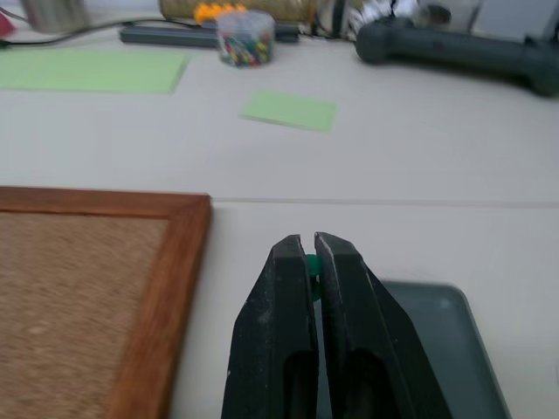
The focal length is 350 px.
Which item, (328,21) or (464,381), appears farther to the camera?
(328,21)

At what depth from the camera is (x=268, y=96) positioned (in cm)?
31.7

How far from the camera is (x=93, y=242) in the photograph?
0.17 metres

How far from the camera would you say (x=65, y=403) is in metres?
0.12

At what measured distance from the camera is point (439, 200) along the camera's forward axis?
0.738 feet

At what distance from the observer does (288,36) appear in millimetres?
419

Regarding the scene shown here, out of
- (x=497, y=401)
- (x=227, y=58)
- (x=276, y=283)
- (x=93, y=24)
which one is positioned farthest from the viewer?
(x=93, y=24)

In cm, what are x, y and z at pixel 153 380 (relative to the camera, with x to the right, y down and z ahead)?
(-4.3, 6.0, 12.0)

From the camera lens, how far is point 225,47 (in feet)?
1.17

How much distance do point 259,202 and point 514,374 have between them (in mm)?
149

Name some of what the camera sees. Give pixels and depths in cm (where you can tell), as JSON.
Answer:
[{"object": "dark tray", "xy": [442, 337], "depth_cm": 14.6}, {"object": "small green pushpin", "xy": [311, 267]}]

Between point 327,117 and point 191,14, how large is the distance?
0.29m

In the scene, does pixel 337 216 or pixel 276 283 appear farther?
pixel 337 216

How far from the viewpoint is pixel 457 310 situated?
154 mm

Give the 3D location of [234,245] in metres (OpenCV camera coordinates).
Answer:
(-0.022, 0.019, 0.186)

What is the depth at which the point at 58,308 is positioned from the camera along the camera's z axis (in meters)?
0.14

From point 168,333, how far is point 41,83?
0.30m

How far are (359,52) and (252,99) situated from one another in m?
0.16
